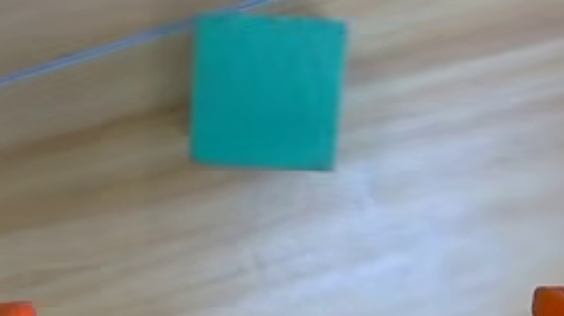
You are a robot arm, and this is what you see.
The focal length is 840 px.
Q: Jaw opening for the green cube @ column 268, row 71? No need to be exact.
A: 0.04 meters.
